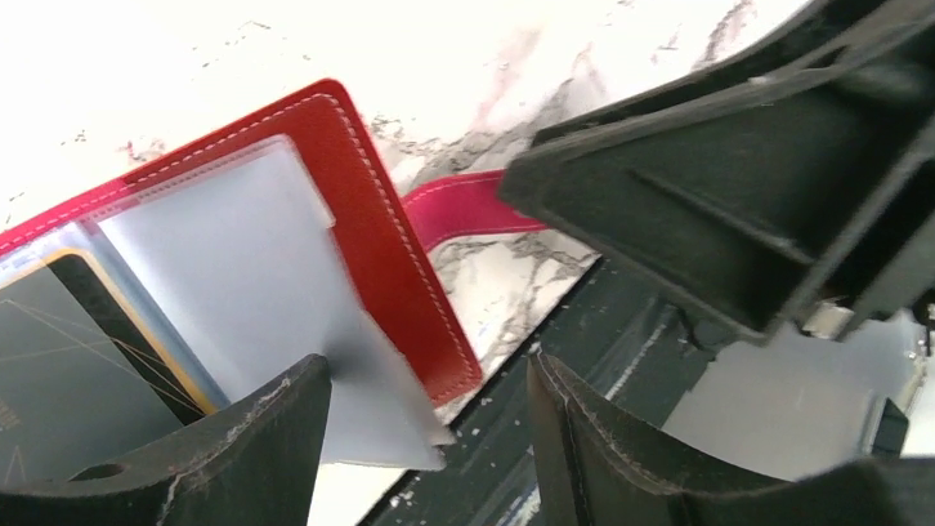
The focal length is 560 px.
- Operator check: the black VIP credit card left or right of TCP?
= left
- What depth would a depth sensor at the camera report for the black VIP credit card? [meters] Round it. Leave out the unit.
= 0.13
